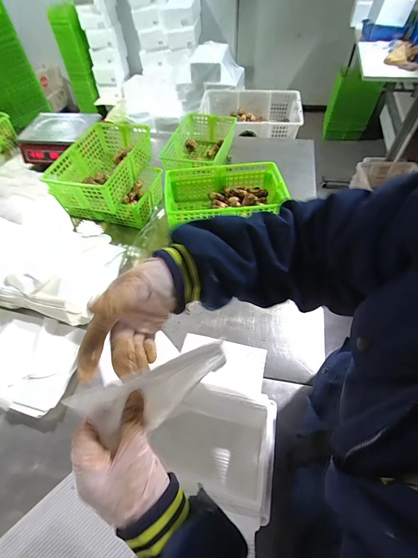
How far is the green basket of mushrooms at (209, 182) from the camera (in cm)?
84.6
